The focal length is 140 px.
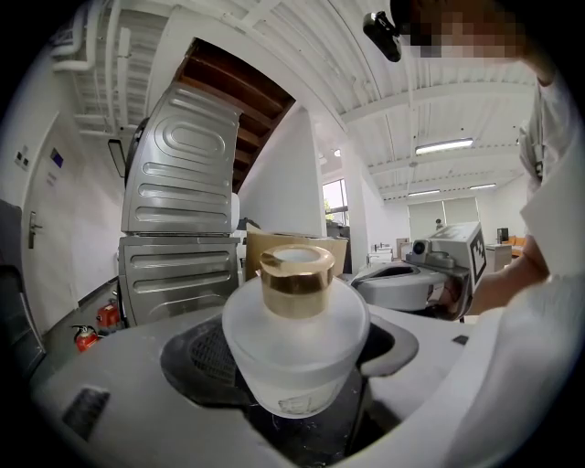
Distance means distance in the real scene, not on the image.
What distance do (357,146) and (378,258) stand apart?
211.2 centimetres

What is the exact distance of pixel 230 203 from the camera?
655 mm

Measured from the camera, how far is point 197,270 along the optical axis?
20.17 inches

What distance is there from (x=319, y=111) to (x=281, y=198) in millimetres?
1245

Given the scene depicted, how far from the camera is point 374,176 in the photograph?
3.43 meters

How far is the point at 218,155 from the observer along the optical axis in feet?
2.00

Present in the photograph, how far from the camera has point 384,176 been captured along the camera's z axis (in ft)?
11.88

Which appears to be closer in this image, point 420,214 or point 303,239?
point 303,239

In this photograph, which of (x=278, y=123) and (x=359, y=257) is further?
(x=359, y=257)

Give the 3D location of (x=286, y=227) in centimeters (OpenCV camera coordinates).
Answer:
(-7.5, -7.4, 150.0)

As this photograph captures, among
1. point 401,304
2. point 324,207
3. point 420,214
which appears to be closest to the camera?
point 401,304

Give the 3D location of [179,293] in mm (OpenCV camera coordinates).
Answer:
(-464, 245, 440)

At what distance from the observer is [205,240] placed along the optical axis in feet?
1.80

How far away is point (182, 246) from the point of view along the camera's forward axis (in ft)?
1.56

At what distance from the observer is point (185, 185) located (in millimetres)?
491

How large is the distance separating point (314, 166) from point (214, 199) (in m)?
1.06

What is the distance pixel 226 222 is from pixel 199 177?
0.816ft
